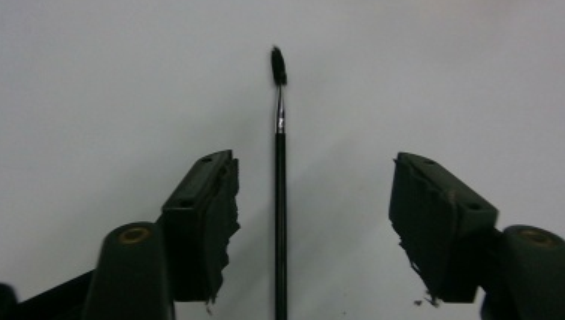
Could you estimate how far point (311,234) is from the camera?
16.5 cm
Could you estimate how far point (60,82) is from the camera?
19.3 cm
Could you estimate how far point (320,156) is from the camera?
17.7 cm
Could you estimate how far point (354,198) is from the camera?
17.0 cm
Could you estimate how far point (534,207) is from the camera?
16.7 cm
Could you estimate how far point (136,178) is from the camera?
17.5 cm
